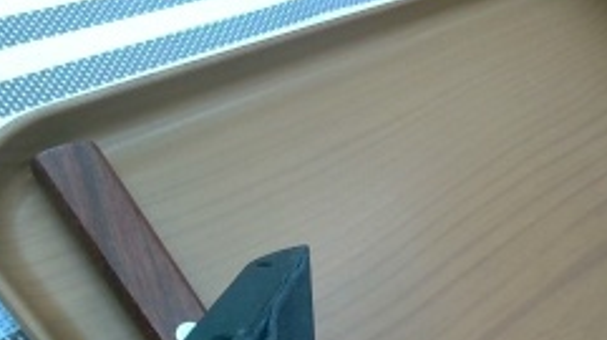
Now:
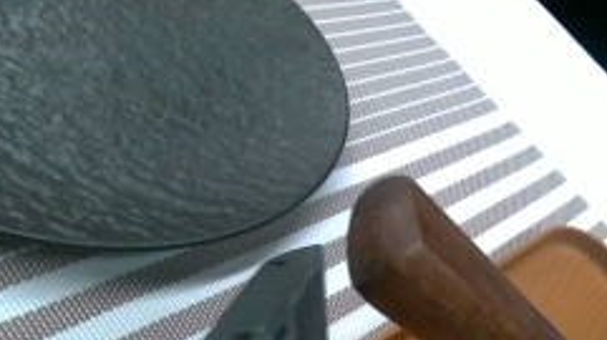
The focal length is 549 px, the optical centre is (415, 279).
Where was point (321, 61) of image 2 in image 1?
out of view
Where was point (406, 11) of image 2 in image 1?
out of view
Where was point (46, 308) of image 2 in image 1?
out of view
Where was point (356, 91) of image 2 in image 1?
out of view
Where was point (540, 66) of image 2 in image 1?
out of view
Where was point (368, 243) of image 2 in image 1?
moved
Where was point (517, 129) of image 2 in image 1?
out of view
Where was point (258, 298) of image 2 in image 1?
on the gripper
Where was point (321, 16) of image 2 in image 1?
out of view
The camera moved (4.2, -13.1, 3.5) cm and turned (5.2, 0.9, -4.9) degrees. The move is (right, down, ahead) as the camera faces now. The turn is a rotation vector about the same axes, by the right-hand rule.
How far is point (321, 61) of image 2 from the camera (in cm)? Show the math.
In image 1: out of view, so can't triangulate
Depth by eye ≈ 28.3 cm
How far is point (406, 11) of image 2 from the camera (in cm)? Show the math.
In image 1: out of view, so can't triangulate
Depth by eye ≈ 38.9 cm
